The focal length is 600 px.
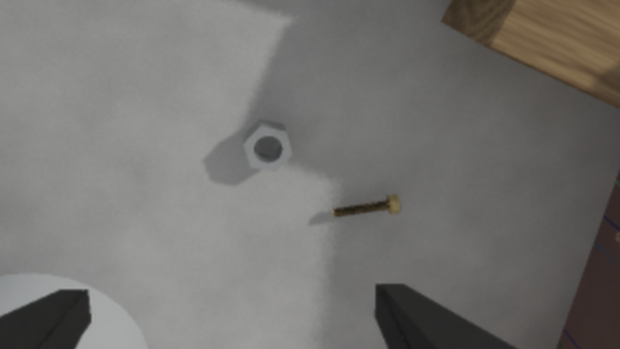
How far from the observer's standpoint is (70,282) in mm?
236

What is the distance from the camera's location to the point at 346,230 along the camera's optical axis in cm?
24.5

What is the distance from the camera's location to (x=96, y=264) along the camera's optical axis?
0.776 ft

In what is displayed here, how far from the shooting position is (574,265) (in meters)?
0.27

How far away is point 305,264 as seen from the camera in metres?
0.25

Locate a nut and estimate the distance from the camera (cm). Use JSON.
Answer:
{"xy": [269, 159], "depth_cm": 22.2}

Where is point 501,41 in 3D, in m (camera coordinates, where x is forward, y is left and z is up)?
(0.178, -0.054, 0.037)

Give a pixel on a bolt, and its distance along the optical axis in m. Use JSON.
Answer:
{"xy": [368, 208], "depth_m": 0.236}

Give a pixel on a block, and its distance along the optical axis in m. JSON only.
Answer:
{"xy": [594, 10], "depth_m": 0.178}

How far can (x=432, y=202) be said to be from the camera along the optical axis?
24.5 centimetres

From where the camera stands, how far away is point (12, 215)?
0.733 ft

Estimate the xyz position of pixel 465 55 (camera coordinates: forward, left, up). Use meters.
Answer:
(0.222, -0.055, 0.042)

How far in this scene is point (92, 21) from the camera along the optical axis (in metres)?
0.20
